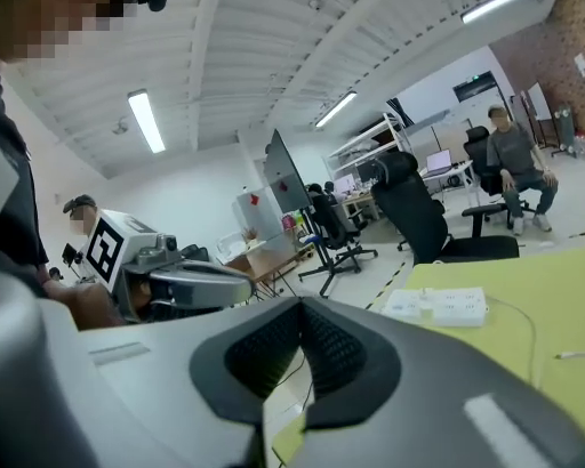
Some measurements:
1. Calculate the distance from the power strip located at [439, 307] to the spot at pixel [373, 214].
11.8 feet.
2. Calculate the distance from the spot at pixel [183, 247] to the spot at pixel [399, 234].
11.4 feet.
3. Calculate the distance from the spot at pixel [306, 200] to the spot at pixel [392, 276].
3.9 feet.
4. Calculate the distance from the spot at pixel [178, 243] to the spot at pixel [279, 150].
7.8 feet.
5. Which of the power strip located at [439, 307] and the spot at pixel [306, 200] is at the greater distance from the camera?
The spot at pixel [306, 200].
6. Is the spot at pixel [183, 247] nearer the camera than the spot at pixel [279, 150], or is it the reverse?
The spot at pixel [279, 150].
